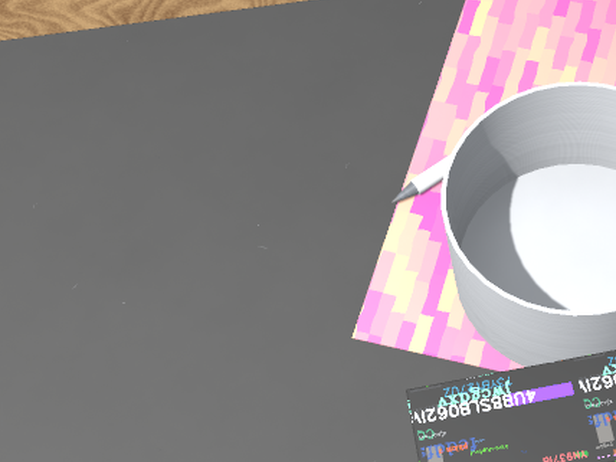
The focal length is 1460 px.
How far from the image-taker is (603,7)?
108.4 centimetres

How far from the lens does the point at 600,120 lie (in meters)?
0.966

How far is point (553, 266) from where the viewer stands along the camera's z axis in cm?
97.7

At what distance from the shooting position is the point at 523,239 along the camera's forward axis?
991 millimetres

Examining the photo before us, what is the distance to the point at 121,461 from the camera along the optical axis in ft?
3.151

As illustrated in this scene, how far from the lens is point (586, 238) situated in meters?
0.985

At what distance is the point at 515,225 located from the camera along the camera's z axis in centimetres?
99.8

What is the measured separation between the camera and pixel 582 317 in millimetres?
859

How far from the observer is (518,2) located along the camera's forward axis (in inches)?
43.25
